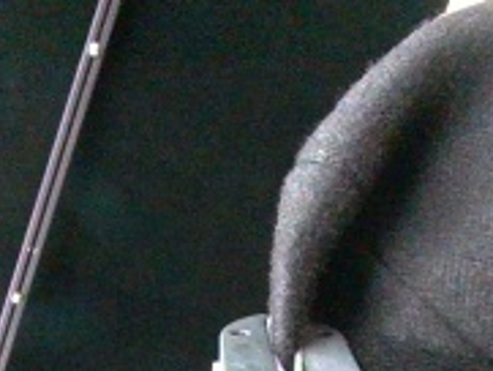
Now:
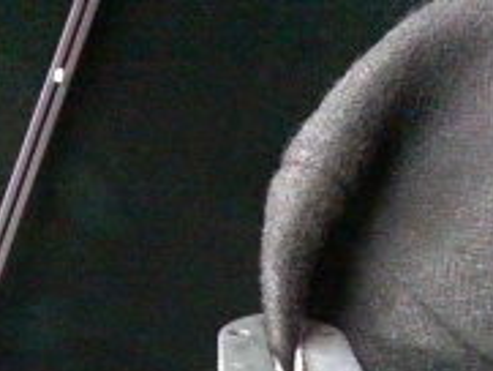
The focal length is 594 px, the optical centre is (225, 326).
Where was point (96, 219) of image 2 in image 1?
[132, 181]
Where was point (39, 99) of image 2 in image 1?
[76, 72]
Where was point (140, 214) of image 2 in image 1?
[171, 176]
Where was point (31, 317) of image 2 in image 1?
[76, 272]
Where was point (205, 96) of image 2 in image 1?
[226, 66]
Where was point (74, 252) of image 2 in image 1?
[113, 212]
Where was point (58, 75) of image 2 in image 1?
[93, 48]
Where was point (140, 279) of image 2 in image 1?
[173, 236]
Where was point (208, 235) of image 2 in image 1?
[234, 194]
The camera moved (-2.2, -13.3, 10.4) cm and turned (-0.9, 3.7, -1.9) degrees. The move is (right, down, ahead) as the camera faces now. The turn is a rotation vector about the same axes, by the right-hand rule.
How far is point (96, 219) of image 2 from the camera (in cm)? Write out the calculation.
Same point in image 1: (132, 181)
Lens distortion: small
Corrected for the turn = (132, 181) rotated by (0.9, -3.7, 1.9) degrees = (97, 166)
Shift in y = 166 - 219 = -53 px
Pixels from centre = 166 - 326 = -160 px
Depth = (focal length × move down - pixels from centre × move ahead) / shift = (594 × (-13.3) - (-160) × 10.4) / (-53) = (-7900.2 - (-1664)) / (-53) = -6236.2 / (-53) = 117.7 cm
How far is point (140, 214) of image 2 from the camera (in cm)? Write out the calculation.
Same point in image 1: (171, 176)
Lens distortion: small
Corrected for the turn = (171, 176) rotated by (0.9, -3.7, 1.9) degrees = (137, 162)
Shift in y = 162 - 214 = -52 px
Pixels from centre = 162 - 326 = -164 px
Depth = (focal length × move down - pixels from centre × move ahead) / shift = (594 × (-13.3) - (-164) × 10.4) / (-52) = (-7900.2 - (-1705.6)) / (-52) = -6194.6 / (-52) = 119.1 cm
